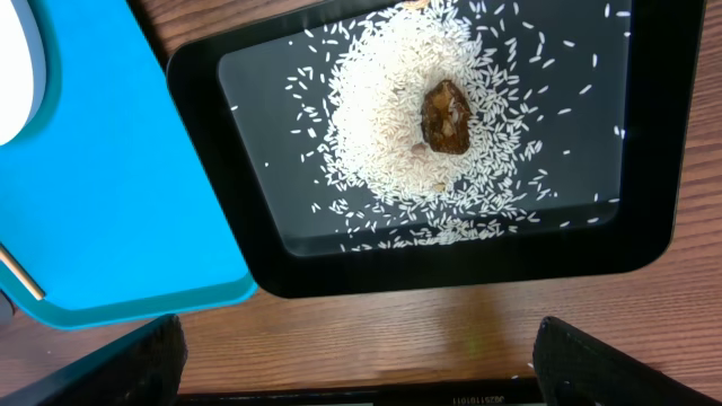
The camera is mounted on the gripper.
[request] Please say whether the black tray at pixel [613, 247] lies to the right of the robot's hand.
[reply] Yes.
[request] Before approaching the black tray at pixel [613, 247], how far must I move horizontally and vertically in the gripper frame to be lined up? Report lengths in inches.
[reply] 6.6in to the right, 2.2in down.
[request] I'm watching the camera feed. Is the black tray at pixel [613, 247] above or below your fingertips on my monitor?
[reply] Above.
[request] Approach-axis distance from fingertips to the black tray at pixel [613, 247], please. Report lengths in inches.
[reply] 5.4in.
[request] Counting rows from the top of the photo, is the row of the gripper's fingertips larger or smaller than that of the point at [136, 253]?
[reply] Larger.
